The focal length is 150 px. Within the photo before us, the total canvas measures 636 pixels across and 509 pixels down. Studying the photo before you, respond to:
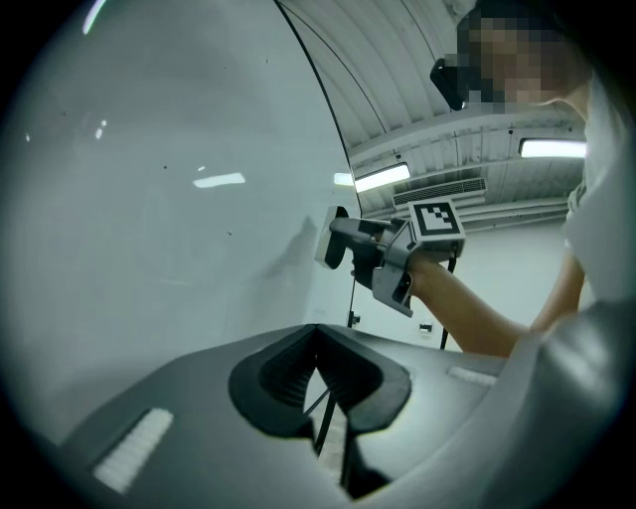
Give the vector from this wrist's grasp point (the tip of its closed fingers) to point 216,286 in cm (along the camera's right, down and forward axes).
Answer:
(-10.2, -2.3, 1.2)

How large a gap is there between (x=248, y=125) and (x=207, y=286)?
0.180 meters

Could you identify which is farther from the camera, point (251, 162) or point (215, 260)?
point (251, 162)

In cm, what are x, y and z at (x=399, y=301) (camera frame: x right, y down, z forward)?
(10.0, 5.8, 16.5)

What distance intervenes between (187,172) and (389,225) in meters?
0.230

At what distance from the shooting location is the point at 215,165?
0.110 metres

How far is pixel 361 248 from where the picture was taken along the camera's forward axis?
9.86 inches

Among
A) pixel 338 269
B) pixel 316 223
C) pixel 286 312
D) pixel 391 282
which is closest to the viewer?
pixel 391 282

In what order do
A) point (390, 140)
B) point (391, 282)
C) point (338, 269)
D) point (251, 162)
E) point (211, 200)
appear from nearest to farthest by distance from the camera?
point (211, 200)
point (251, 162)
point (391, 282)
point (338, 269)
point (390, 140)

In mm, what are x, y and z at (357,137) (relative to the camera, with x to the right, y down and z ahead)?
(431, -1283, 1382)

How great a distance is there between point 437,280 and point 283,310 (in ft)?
0.726

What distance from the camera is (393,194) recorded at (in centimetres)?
201.1

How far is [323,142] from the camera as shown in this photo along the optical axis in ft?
1.067

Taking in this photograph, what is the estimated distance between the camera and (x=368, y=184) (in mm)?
1564

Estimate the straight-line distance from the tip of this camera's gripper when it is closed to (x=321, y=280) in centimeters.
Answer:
23.4

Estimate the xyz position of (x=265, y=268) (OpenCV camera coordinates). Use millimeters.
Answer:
(-66, 19, 182)

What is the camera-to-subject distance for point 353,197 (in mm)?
628

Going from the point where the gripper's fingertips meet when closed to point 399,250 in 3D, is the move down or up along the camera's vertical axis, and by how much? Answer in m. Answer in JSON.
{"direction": "up", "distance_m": 0.058}

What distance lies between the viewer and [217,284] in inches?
4.81

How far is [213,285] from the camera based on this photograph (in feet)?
0.389

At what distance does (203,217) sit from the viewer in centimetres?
10.7

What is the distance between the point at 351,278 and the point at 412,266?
472 millimetres

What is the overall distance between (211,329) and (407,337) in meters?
2.408

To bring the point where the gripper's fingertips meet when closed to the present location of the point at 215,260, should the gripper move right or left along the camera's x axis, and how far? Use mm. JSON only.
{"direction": "left", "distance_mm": 101}

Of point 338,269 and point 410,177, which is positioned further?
point 410,177

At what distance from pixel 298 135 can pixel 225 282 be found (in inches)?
10.41

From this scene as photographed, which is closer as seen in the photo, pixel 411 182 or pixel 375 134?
pixel 375 134
